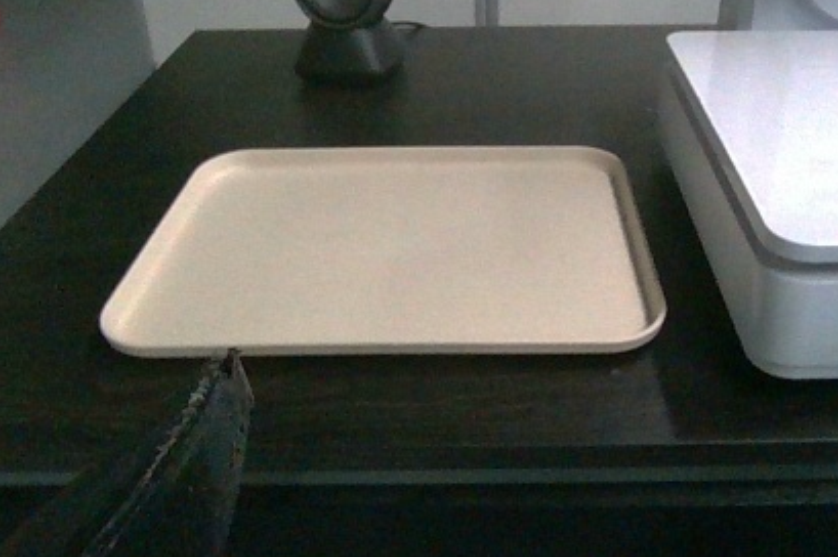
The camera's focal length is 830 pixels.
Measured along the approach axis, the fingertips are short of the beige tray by 35 centimeters.
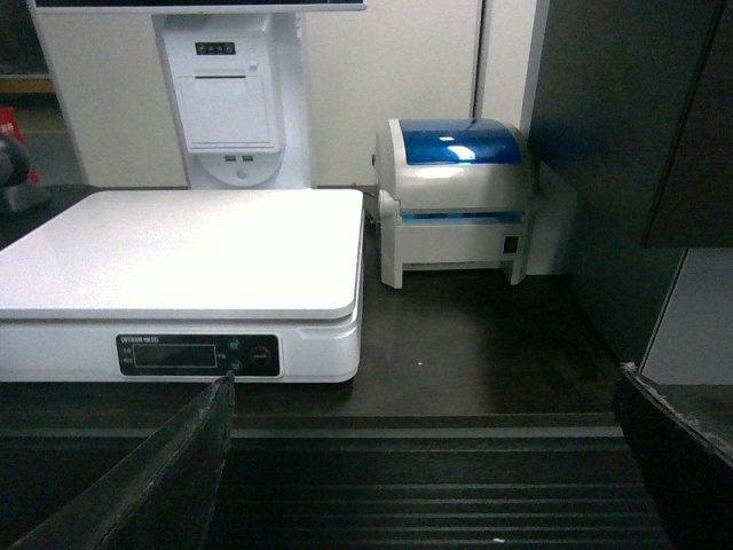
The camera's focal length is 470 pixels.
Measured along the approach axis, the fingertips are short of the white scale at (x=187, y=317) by 22 centimeters.
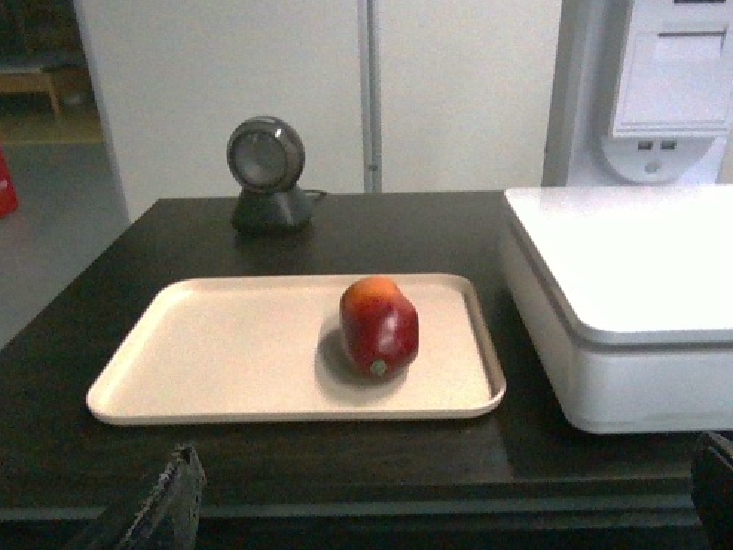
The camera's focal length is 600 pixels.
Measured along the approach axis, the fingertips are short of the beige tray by 35 centimeters.
